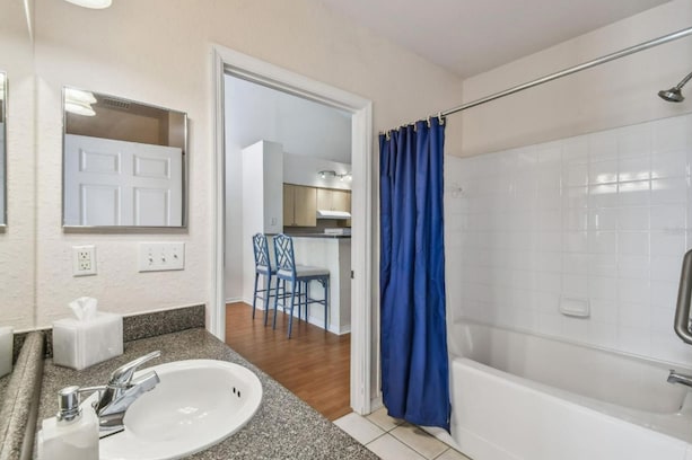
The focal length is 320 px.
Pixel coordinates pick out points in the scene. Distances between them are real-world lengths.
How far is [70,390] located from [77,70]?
3.80ft

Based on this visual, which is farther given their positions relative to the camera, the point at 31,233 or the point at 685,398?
the point at 685,398

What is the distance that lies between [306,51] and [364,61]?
43 centimetres

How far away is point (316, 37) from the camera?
1.79 meters

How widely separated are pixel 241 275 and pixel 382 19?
13.4ft

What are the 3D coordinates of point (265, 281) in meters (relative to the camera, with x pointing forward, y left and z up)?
(4.52, 1.14, -0.73)

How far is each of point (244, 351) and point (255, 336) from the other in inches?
15.6

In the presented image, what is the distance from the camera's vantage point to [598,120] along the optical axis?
199cm

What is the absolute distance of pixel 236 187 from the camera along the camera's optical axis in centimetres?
509

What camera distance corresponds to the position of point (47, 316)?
1040mm

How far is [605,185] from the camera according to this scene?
6.36 feet

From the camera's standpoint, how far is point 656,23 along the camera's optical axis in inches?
71.5

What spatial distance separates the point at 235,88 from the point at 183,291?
175 inches

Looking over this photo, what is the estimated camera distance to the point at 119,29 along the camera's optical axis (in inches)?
46.4

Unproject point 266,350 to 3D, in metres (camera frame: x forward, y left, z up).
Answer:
(3.07, 0.76, -1.16)

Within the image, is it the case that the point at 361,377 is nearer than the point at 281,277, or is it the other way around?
the point at 361,377

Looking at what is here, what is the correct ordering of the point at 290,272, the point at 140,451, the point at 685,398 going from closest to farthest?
the point at 140,451, the point at 685,398, the point at 290,272

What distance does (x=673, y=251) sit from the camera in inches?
67.8

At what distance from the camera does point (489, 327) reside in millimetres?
2363

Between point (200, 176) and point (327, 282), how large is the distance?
258 centimetres

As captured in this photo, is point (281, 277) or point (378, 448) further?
point (281, 277)

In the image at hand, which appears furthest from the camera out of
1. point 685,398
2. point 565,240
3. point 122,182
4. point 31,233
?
point 565,240

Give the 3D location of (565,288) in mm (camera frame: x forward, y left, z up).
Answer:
(2094, -1423, -378)
